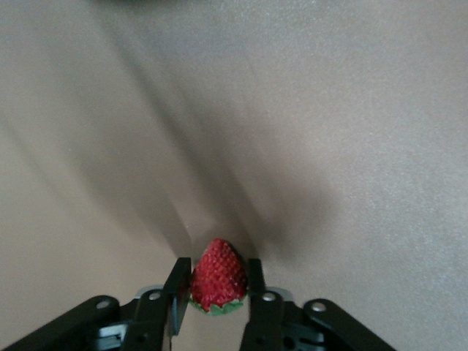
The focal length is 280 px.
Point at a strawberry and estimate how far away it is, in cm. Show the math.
Location: (217, 276)
Endpoints: (203, 311), (237, 253)
Size in pixels = sqrt((237 - 203)^2 + (311 - 253)^2) = 67 px
Physical size ≈ 3.4 cm
Depth = focal length * physical size / size in pixels = 280 * 3.4 / 67 = 14.2 cm
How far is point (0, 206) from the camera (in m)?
0.195
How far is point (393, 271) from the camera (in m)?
0.139
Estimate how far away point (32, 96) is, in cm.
16.4
